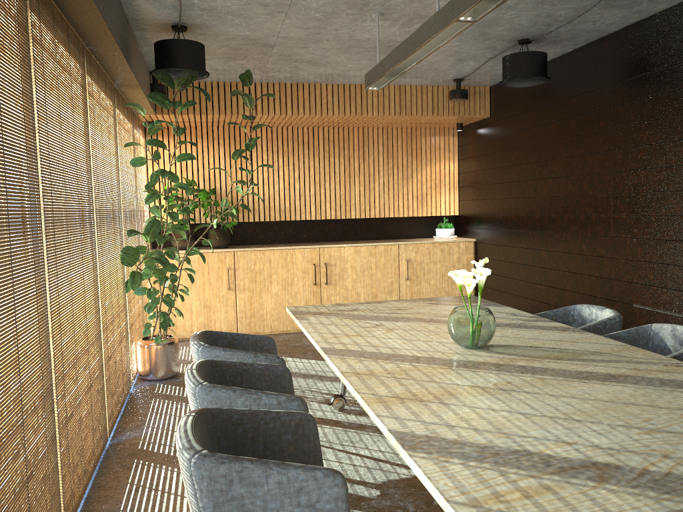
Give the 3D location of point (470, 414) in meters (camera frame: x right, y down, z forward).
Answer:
(0.54, 0.66, 2.48)

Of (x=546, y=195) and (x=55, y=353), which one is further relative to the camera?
(x=546, y=195)

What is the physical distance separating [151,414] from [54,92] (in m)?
3.03

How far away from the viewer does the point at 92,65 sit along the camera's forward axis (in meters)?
4.72

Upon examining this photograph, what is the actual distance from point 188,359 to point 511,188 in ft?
15.7

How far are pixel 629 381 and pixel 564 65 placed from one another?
4905 millimetres

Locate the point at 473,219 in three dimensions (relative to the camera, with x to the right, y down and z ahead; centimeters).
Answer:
(207, -57, 923)

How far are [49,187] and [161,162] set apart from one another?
5634 mm

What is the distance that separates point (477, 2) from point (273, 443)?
8.19 feet

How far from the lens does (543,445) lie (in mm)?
2140

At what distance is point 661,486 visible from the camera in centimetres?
181

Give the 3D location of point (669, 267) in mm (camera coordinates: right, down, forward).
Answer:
(2962, 105, 5334)

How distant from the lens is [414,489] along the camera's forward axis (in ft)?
12.4

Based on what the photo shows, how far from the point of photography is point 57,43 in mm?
3581

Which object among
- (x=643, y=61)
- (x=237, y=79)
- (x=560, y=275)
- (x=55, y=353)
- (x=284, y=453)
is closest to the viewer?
(x=284, y=453)

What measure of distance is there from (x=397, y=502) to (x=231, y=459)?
1.81 m

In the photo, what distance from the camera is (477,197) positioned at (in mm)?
9088

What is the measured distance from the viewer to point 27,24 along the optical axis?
2977 mm

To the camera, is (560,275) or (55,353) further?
(560,275)

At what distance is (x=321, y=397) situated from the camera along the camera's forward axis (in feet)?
18.6

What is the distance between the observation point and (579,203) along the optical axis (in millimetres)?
6586

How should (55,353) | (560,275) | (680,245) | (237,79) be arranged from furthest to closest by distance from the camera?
(237,79) → (560,275) → (680,245) → (55,353)

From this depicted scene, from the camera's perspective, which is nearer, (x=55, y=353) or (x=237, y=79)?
(x=55, y=353)
